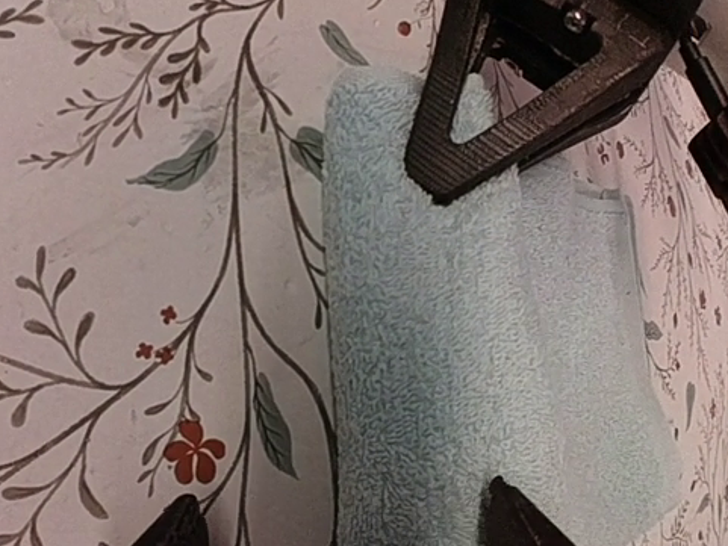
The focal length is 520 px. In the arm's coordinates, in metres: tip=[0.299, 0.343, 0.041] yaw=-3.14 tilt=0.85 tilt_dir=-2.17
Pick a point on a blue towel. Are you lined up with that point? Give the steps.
Blue towel: at (488, 347)
Where the gripper would land if it went straight down: (273, 486)
Offset right in the image ~ 0.037 m
Offset up in the image ~ 0.034 m
Image right, in the arm's axes = (cos(yaw), sin(yaw)) = (cos(-3.14), sin(-3.14)) = (-1.000, -0.002)
Image up, in the arm's axes = (-sin(yaw), cos(yaw)) = (0.002, -1.000)
Move = offset right * image right + offset up * image up = 0.037 * (-1.000, -0.002) + 0.034 * (0.002, -1.000) = (-0.037, -0.034) m
Goal = tip + move = (0.299, 0.343) + (-0.037, -0.034) = (0.262, 0.309) m
Length of the move = sqrt((-0.037)**2 + (-0.034)**2) = 0.050 m
Lined up (within 0.02 m)? 0.050 >= 0.02, so no
